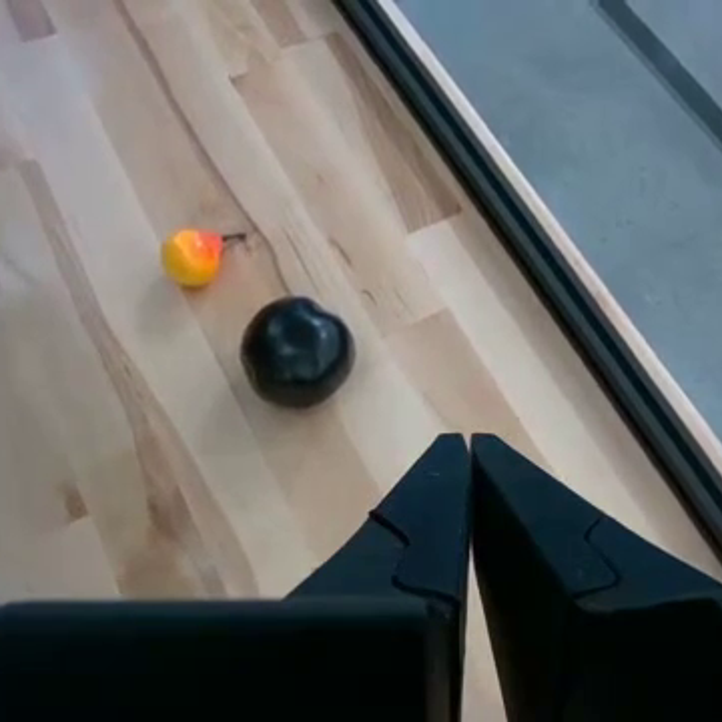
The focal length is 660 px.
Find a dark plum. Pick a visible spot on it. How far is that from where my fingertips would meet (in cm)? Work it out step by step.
Where the fingertips would meet: pixel (483, 468), depth ≈ 10.9 cm
Dark plum: pixel (299, 351), depth ≈ 32.3 cm
Ahead = object depth - fingertip depth = 32.3 - 10.9 = 21.4 cm
Right of the fingertips ≈ -7.0 cm
Down from the fingertips ≈ -2.1 cm
Distance = √(ahead² + right² + down²) = √(21.4² + (-7.0)² + (-2.1)²) = 22.6 cm
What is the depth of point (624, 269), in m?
1.443
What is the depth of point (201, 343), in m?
0.364
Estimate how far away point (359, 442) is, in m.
0.351
